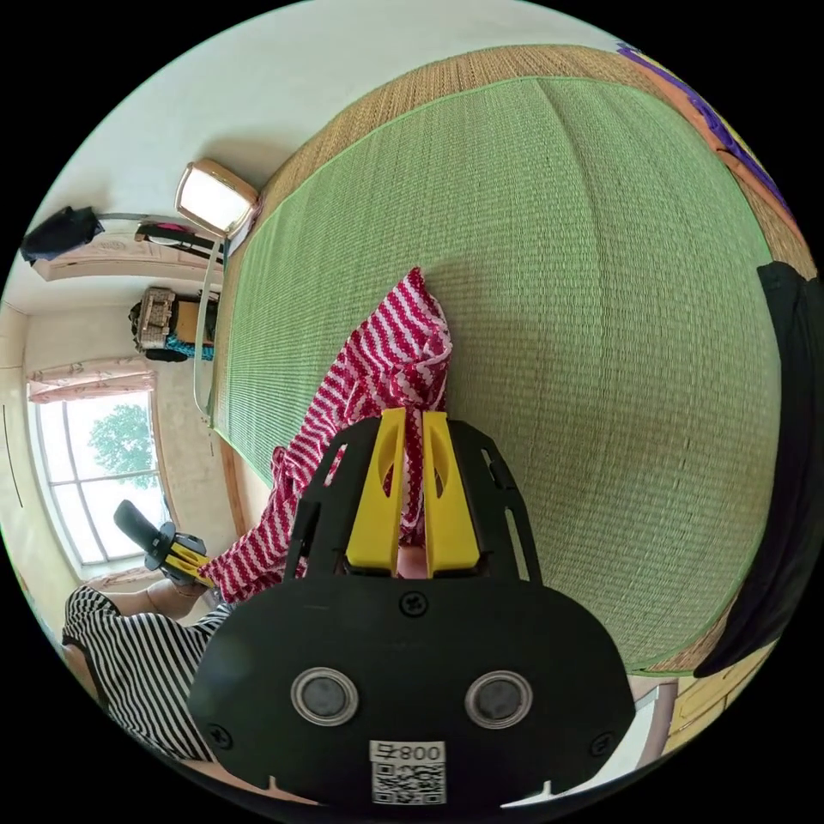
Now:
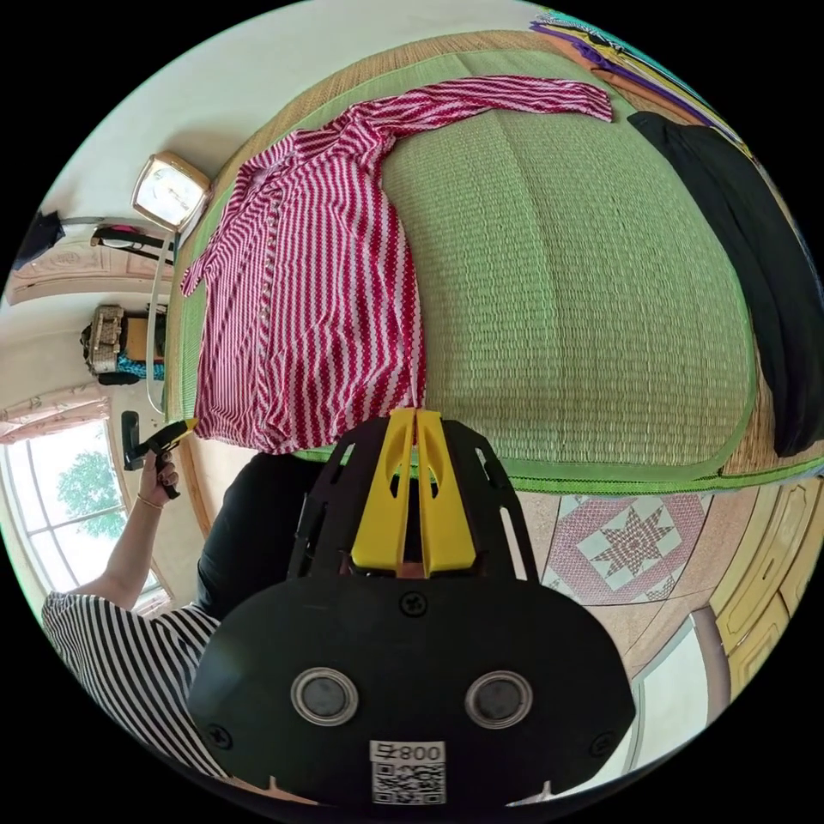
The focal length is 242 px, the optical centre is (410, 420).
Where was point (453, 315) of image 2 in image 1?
hidden
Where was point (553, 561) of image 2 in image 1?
hidden
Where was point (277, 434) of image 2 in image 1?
moved
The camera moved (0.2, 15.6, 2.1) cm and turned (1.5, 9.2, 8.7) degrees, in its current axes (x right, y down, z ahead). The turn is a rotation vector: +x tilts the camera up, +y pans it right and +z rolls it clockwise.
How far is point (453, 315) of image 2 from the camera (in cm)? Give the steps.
Match in image 1: hidden, so can't triangulate
Depth ~ 16.7 cm
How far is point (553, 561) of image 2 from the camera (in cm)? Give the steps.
Match in image 1: hidden, so can't triangulate
Depth ~ 59.7 cm
